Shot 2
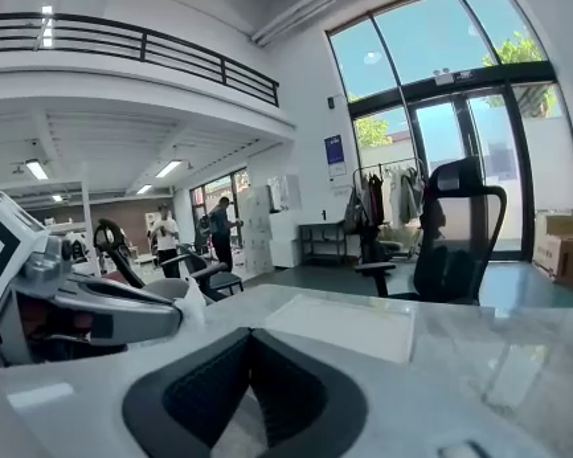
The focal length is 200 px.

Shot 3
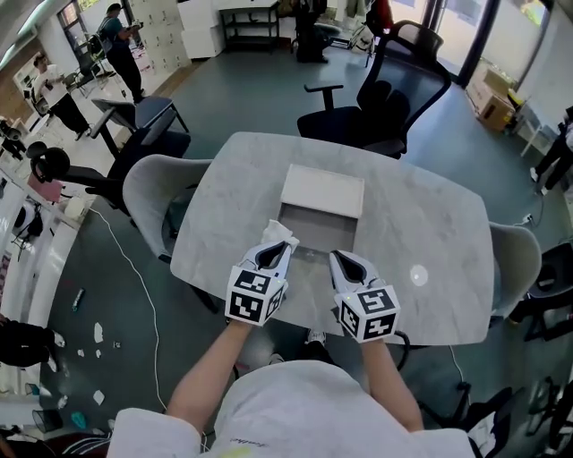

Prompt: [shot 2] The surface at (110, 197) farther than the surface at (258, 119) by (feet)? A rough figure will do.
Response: 3 ft

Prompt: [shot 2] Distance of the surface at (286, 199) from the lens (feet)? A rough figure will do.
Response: 12 ft

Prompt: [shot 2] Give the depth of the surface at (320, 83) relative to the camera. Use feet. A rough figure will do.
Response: 11 ft

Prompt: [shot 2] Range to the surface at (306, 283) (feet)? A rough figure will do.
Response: 9 ft

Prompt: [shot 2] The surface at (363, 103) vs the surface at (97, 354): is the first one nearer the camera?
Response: Nope

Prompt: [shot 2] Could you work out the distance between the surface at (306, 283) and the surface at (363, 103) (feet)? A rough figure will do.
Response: 10 ft

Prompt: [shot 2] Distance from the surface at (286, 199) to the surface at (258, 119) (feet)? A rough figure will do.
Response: 5 ft

